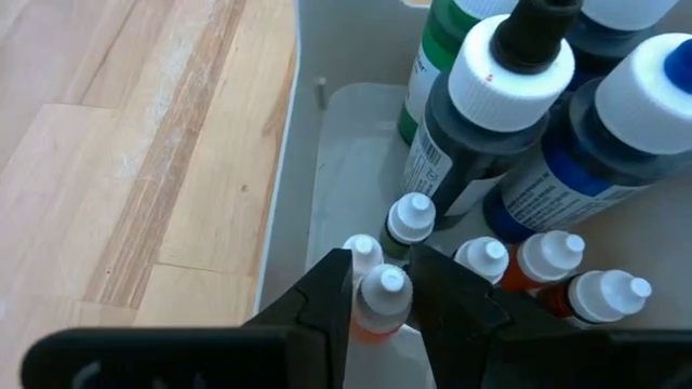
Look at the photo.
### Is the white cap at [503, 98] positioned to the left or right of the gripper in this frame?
right

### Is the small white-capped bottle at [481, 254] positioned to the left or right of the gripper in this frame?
right

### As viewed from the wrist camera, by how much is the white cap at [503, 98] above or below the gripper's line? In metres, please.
0.048 m up

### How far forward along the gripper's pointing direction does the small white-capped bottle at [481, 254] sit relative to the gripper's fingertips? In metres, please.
0.006 m

